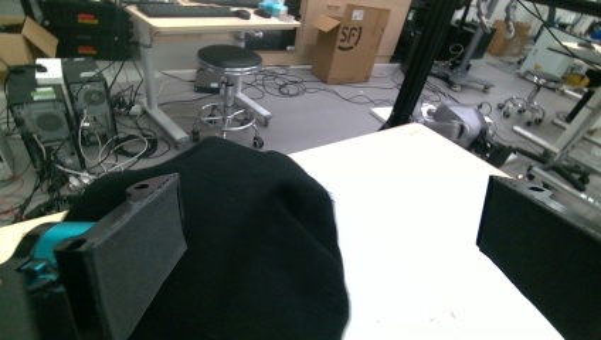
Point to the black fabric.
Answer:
[248,240]

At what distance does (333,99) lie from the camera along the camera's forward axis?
254.4 centimetres

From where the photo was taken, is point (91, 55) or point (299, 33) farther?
point (299, 33)

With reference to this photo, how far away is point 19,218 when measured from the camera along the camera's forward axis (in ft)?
3.777

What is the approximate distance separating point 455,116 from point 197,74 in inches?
74.62

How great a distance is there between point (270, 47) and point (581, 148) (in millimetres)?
2844

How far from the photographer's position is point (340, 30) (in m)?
2.537

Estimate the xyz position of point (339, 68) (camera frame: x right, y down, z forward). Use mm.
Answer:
(349, -914, 2771)

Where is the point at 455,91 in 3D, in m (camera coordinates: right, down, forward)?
(1.670, -0.849, 3.300)

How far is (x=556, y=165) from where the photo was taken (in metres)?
2.076

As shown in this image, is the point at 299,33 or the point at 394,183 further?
the point at 299,33

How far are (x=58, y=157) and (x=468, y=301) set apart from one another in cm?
153.6

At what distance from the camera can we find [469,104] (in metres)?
3.045

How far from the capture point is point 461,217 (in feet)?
1.869

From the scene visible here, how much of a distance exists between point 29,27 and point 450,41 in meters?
3.833

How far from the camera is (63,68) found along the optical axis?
1411mm

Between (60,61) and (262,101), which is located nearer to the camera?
(60,61)

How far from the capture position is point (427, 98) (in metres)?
2.961
